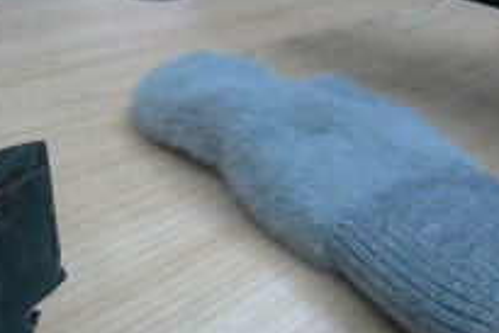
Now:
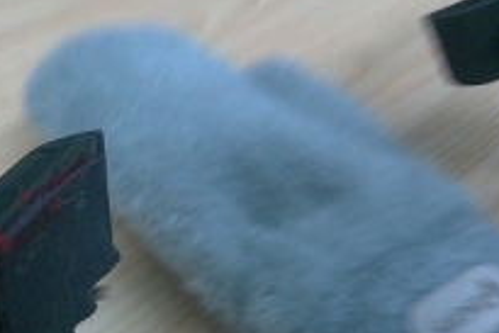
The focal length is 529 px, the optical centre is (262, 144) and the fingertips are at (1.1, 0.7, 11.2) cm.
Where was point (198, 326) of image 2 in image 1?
[255, 228]
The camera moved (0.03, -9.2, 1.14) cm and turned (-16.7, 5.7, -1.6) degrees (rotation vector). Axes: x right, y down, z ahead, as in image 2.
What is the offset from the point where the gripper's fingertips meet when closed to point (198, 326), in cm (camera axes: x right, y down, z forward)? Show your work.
Match in image 1: (255, 228)
Lens distortion: small
With the camera's turn undone = (255, 228) rotated by (16.7, -5.7, 1.6) degrees = (202, 72)
Parallax in y = 72 - 326 = -254 px
Pixels from centre = 72 - 144 = -72 px
Depth = (focal length * move down - pixels from centre * move ahead) / parallax = (529 * (-9.2) - (-72) * 1.14) / (-254) = (-4866.8 - (-82.08)) / (-254) = -4784.72 / (-254) = 18.8 cm
Right of the camera = (x - centre x) * depth / focal length = (198 - 262) * 18.8 / 529 = -2.3 cm
Down from the camera = (y - centre y) * depth / focal length = (326 - 144) * 18.8 / 529 = 6.5 cm
Offset = (right, down, depth) - fingertips = (-2.3, 6.5, 18.8) - (1.1, 0.7, 11.2) = (-3.4, 5.8, 7.6) cm
Would closing now pinch that exact spot? no
